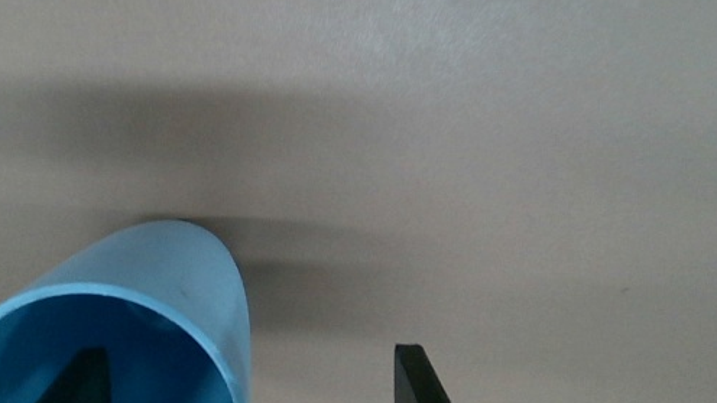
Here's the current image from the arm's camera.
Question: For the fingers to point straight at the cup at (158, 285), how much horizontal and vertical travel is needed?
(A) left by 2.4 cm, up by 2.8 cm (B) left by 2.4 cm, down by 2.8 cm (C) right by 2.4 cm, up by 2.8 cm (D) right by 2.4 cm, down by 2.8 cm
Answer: A

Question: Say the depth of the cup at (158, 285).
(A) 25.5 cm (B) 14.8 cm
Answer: B

